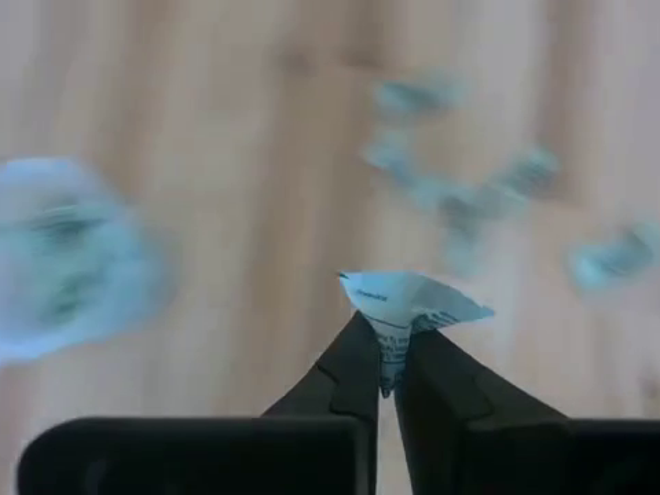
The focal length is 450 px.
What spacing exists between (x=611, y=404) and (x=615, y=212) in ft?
0.38

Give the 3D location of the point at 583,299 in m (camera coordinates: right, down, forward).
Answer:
(0.152, 0.031, 0.263)

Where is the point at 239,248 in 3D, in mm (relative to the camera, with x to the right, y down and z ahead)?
(-60, 1, 301)

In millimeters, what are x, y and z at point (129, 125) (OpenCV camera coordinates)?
(-146, -89, 328)

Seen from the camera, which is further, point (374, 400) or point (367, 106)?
point (367, 106)

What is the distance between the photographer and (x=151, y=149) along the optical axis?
0.32m

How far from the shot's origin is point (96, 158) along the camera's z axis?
328mm

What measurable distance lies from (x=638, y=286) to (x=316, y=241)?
0.647 ft

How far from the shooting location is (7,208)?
0.25m

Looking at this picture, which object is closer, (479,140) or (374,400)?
(374,400)

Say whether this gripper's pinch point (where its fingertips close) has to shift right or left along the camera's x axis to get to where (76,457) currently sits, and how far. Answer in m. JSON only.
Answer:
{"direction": "left", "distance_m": 0.034}

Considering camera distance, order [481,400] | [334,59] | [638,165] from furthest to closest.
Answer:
[334,59] → [638,165] → [481,400]

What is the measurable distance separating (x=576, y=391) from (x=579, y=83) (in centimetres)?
19.3

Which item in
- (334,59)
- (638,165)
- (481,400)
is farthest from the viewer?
(334,59)

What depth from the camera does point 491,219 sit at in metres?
0.28

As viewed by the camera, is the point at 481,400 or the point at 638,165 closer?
the point at 481,400

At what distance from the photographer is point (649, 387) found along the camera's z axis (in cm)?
25.1

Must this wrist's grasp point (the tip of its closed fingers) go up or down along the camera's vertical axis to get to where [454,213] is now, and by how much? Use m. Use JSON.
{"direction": "up", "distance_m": 0.040}

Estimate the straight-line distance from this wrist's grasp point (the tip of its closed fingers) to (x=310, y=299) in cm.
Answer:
18.2

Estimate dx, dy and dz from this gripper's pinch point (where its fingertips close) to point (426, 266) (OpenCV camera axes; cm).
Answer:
(4.8, -0.8, 17.2)

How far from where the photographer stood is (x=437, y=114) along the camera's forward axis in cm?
29.4

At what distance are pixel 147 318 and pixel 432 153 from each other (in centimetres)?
22.0

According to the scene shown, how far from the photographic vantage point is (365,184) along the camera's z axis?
29.4 cm

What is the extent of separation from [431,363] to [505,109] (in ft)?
0.84

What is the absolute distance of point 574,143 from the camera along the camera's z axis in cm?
27.8

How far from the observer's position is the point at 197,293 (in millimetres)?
301

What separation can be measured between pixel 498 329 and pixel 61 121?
1.127 ft
